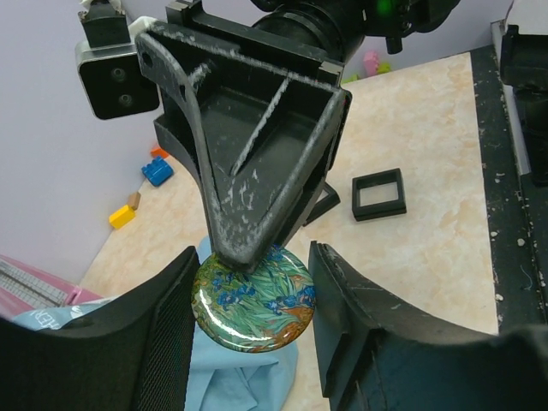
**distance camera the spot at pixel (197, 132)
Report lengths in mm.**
144mm

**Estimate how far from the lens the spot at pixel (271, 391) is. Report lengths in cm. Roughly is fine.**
39cm

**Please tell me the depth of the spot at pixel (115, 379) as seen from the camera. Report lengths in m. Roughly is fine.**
0.05m

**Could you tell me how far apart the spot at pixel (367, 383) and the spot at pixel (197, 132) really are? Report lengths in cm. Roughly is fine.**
11cm

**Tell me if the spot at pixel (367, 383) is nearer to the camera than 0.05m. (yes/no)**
No

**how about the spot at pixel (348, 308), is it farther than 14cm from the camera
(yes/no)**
No

